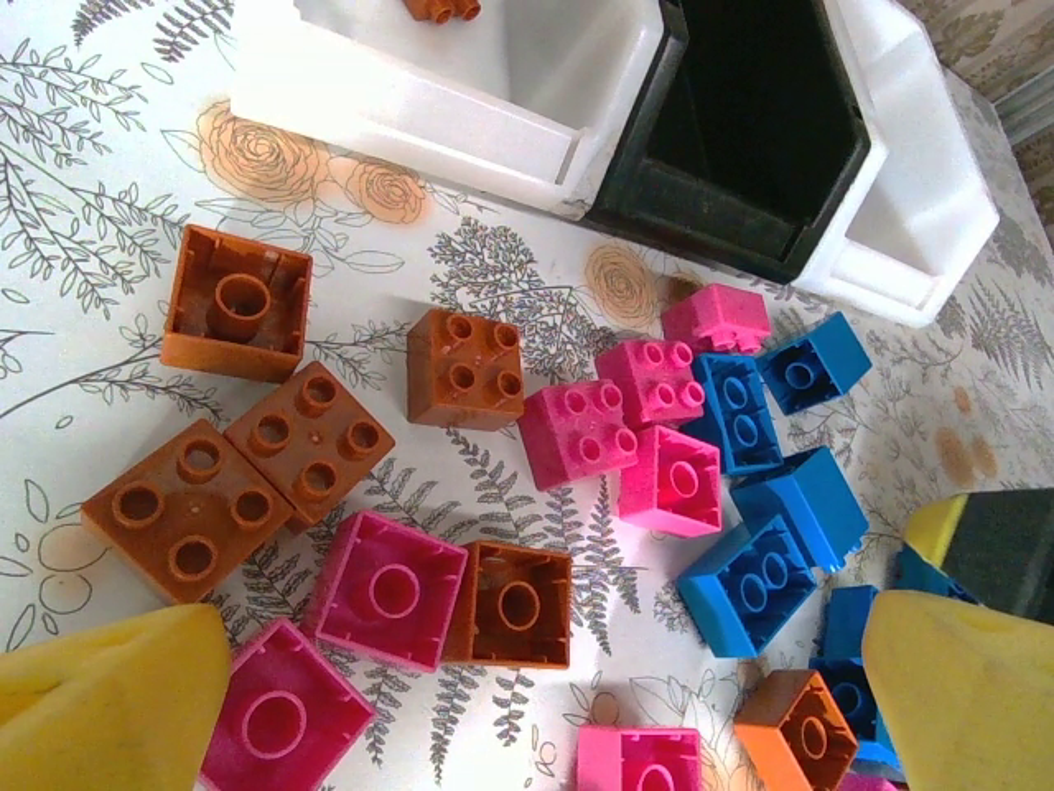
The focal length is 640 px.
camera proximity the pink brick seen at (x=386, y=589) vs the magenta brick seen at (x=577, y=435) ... the pink brick
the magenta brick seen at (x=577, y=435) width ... 36 mm
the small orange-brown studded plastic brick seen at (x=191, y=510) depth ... 143 mm
